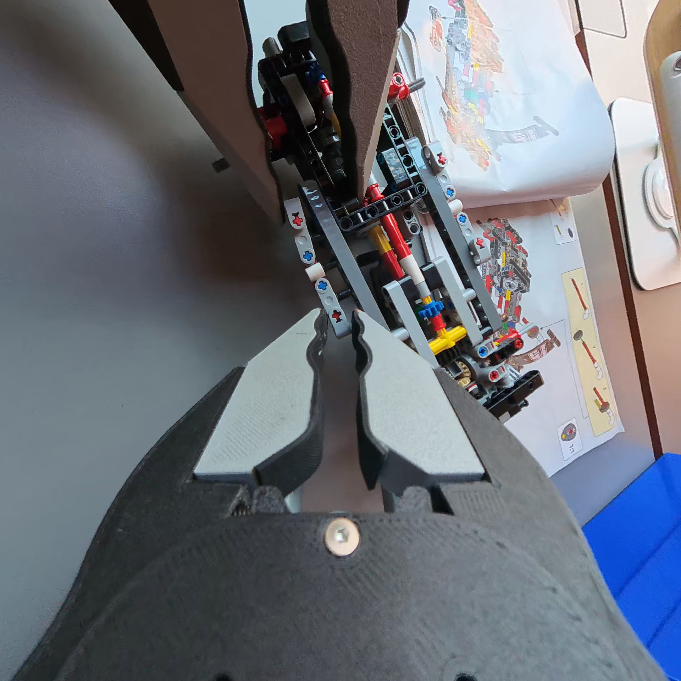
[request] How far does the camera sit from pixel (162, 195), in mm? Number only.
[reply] 155
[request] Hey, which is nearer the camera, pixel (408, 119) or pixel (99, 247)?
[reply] pixel (99, 247)
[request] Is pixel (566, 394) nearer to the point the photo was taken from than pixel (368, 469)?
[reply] No
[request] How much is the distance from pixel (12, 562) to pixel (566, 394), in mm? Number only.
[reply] 399
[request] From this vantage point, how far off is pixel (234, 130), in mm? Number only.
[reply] 105
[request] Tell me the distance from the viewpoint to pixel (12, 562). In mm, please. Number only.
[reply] 128
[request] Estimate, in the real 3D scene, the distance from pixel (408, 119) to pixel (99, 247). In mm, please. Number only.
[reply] 209
